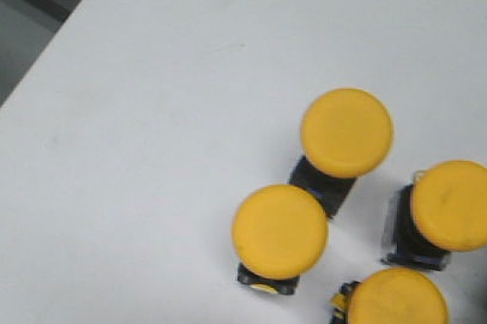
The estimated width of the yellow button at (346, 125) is 3.7 cm.
